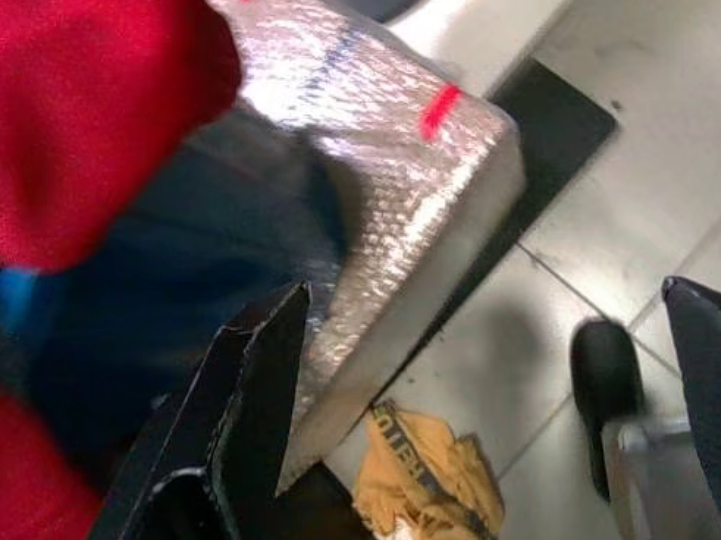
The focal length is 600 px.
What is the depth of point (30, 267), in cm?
17.4
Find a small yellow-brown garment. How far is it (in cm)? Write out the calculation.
Location: (429, 490)
Opposite edges: (356, 478), (503, 506)
Apparent size = sqrt((503 - 356)^2 + (506 - 478)^2) = 150 px
Physical size ≈ 16.9 cm
Depth = focal length * physical size / apparent size = 600 * 16.9 / 150 = 67.6 cm
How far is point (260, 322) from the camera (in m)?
0.091
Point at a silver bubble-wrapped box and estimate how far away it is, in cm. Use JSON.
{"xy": [361, 125], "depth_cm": 48.2}
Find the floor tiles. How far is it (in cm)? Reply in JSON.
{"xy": [643, 168], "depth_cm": 66.6}
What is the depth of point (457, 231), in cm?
50.4
